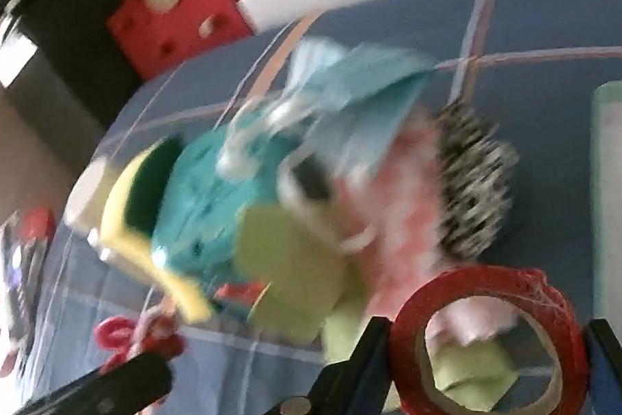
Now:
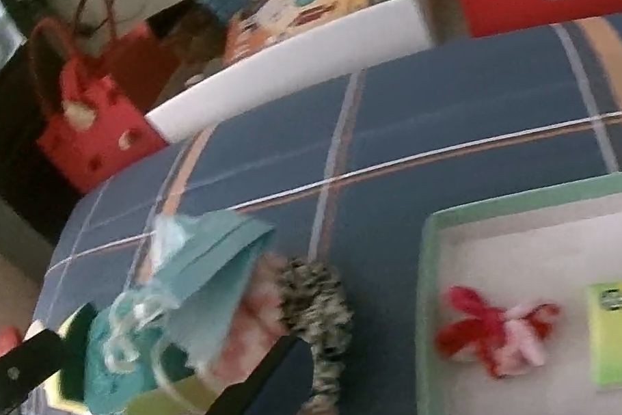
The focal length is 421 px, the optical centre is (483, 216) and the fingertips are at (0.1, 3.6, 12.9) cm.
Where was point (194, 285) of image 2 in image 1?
[364, 88]
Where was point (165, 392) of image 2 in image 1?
[290, 210]
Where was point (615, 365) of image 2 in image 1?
out of view
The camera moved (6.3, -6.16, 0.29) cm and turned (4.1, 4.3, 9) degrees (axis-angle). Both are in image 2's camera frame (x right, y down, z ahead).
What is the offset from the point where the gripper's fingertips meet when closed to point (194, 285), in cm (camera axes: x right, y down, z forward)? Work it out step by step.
In image 1: (364, 88)
Lens distortion: too large to triangulate
Depth: about 15.4 cm
Right of the camera: about -13.0 cm
Down from the camera: about 3.1 cm
From the fingertips = (right, down, depth) - fingertips = (-13.0, 3.1, 15.4) - (0.1, 3.6, 12.9) = (-13.1, -0.5, 2.5) cm
Between the fingers? no
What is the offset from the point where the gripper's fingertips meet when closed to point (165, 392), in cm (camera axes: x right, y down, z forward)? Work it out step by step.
In image 1: (290, 210)
Lens distortion: too large to triangulate
Depth: about 13.9 cm
Right of the camera: about -14.6 cm
Down from the camera: about 8.1 cm
From the fingertips = (right, down, depth) - fingertips = (-14.6, 8.1, 13.9) - (0.1, 3.6, 12.9) = (-14.7, 4.5, 1.0) cm
Between the fingers? no
